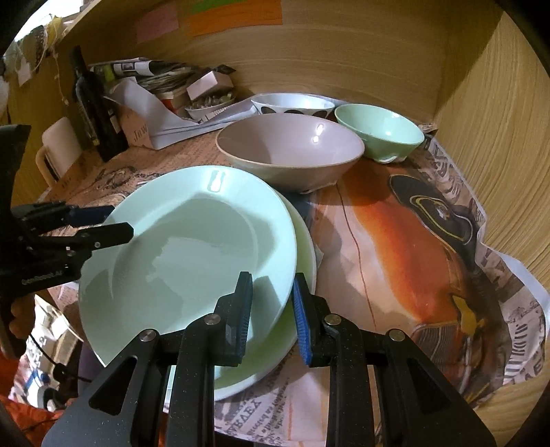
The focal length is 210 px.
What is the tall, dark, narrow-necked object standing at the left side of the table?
It is a dark bottle with a label on it.

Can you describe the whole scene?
A table covered with printed paper holds several dishes, with a few bowls grouped toward the back and pale plates at the front. A bottle, a mug and a pile of assorted items sit at the back left, and a curved wooden surface rises behind them. Black gripper parts reach in from the left and bottom of the view.

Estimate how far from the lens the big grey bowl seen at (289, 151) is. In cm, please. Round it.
Approximately 27 cm.

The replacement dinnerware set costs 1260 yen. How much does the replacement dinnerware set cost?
1260 yen

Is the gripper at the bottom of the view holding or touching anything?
Its black fingers appear to be at the edge of a pale plate, one on each side of the rim.

